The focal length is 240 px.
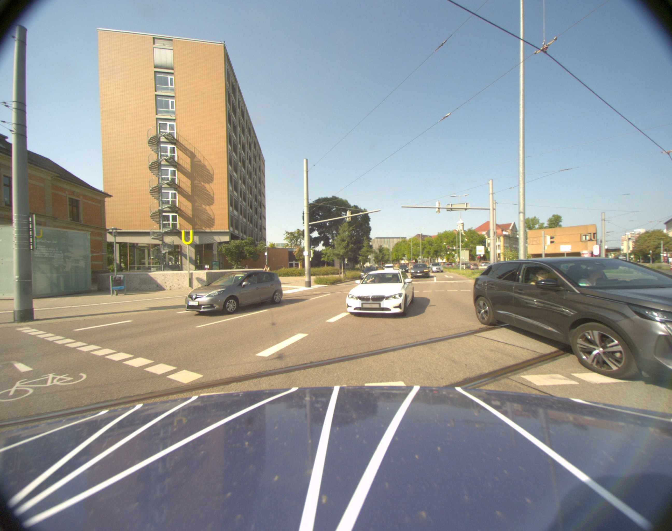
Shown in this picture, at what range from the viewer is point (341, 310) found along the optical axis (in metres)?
9.58

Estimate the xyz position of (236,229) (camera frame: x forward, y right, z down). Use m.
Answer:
(44.08, -18.90, -7.17)

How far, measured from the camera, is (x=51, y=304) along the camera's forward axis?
40.6 feet

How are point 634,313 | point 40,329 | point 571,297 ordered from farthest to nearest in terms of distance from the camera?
point 40,329 → point 571,297 → point 634,313

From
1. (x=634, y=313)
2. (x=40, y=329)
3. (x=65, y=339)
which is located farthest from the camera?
(x=40, y=329)

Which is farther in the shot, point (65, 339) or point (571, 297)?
point (65, 339)

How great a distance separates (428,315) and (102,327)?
1094 cm

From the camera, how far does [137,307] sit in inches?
451

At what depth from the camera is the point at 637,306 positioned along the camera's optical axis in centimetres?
305

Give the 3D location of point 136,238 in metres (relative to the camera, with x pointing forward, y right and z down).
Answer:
(37.01, -31.53, -4.65)

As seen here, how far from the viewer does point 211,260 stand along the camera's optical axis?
4229cm

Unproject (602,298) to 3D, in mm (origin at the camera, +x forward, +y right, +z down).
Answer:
(3558, 4007, 451)

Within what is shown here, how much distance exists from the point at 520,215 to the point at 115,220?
49.5 meters

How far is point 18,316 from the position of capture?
31.3 ft

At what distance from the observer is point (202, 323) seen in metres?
7.90

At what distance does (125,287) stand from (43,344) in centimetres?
1062

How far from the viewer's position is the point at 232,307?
8.79 meters

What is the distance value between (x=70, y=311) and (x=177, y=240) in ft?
102

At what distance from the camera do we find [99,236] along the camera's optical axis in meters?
28.0

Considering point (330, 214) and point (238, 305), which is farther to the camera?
point (330, 214)

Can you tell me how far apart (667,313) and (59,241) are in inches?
962

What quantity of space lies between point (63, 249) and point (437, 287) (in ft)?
81.4

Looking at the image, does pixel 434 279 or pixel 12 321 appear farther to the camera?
pixel 434 279
